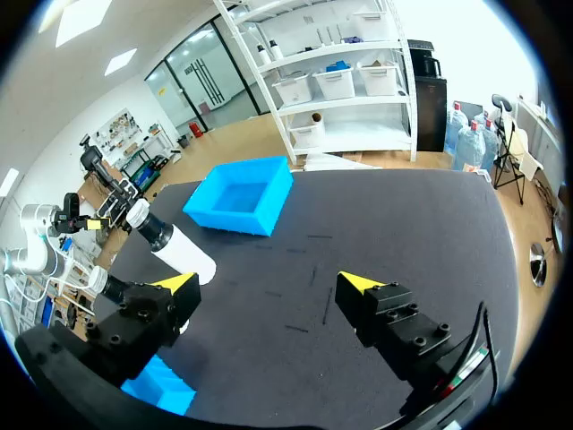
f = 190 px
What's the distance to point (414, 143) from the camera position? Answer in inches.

About 45.6 in from the camera.

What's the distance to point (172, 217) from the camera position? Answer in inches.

About 22.6 in from the camera.

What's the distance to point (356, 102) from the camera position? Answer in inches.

About 43.5 in from the camera.

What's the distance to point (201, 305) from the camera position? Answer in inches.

About 12.3 in from the camera.

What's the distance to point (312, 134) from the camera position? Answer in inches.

About 58.3 in from the camera.

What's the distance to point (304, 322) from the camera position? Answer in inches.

About 9.3 in from the camera.

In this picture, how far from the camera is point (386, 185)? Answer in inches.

It's about 13.3 in away.

